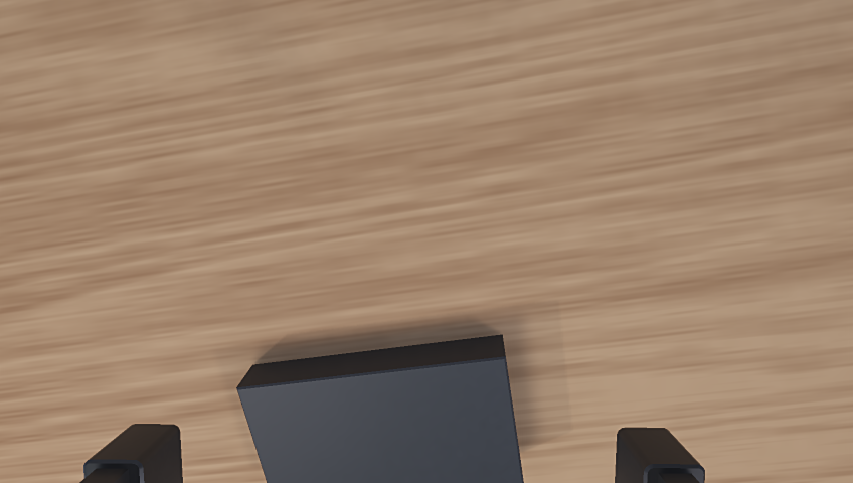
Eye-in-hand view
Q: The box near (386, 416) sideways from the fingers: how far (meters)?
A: 0.013 meters to the left, approximately.
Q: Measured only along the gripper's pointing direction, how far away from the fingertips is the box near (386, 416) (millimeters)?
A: Roughly 120 millimeters ahead of the tips.
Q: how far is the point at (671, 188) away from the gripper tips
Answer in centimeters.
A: I'd put it at 16.5 centimeters.
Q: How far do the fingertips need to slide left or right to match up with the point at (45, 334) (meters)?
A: Close to 0.182 meters to the left.
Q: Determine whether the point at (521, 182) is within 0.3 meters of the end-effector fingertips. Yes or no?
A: yes
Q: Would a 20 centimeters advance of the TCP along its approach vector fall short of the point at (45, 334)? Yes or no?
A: no
